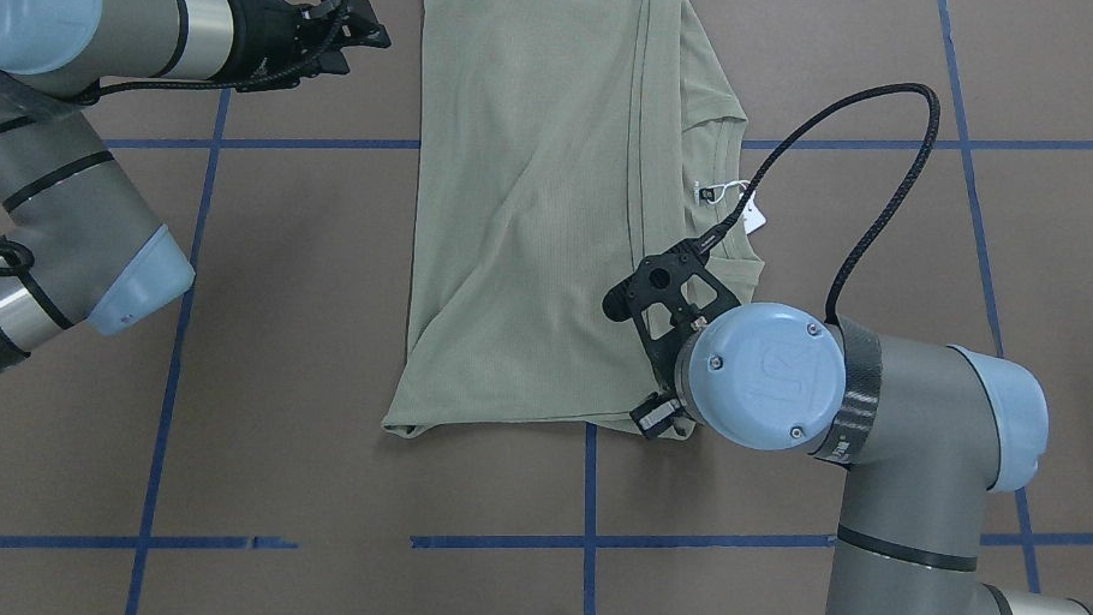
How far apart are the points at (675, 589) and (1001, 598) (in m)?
0.344
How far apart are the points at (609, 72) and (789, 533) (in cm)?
50.6
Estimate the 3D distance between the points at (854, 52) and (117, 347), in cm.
82.6
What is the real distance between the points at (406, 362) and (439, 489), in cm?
12.2
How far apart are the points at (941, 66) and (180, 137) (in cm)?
83.2
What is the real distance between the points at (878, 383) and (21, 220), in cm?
54.9
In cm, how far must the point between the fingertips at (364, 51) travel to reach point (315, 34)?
11.0
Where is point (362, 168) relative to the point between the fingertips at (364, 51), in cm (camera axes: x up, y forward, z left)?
-9.8, 11.4, 3.6
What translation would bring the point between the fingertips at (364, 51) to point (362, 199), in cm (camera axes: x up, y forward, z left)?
-13.2, 9.7, 3.1
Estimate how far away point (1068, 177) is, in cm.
89.2
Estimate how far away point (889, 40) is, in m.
0.947
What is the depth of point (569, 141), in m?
0.883
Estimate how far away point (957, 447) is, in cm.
44.9
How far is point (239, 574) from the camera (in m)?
0.742
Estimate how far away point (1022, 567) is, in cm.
75.7
